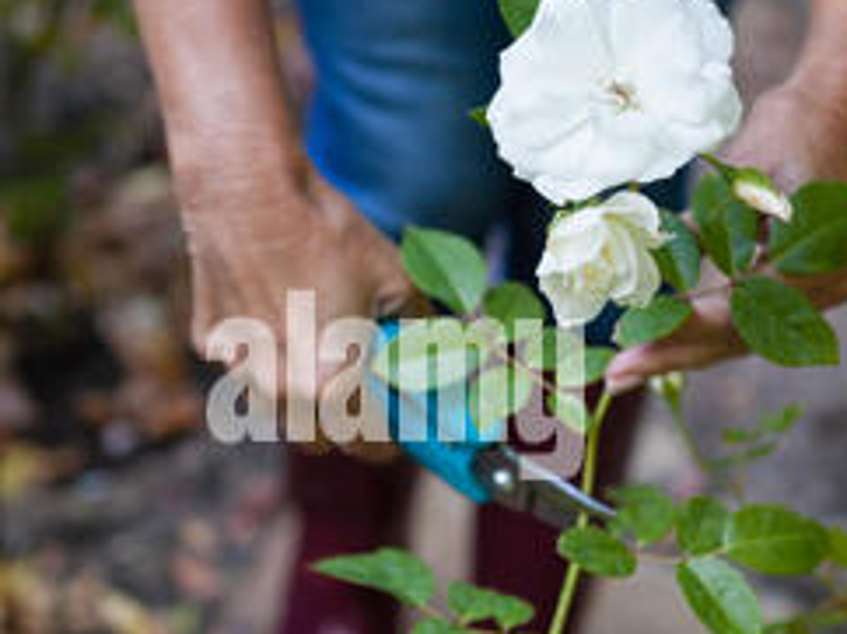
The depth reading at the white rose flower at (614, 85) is 64 cm.
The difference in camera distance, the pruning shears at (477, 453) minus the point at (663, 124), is 18 cm.
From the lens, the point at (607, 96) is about 64 cm away.
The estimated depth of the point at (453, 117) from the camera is 90 cm.
